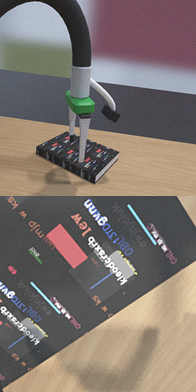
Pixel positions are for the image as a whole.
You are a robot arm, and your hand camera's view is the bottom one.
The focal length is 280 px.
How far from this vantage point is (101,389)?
19.7cm

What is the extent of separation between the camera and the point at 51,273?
0.136 m

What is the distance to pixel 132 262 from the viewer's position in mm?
133

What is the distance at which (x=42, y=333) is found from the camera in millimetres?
151

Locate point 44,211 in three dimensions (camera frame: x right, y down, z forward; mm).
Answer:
(-24, -36, 125)

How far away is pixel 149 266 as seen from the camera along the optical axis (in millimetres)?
133

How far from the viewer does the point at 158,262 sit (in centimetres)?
13.2

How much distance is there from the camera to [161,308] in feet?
0.554

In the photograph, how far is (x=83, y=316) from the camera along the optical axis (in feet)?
0.477

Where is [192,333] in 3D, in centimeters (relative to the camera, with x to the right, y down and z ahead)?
(6.0, 2.5, 17.5)

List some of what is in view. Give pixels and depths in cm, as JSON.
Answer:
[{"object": "book", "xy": [4, 271], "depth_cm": 13.7}]
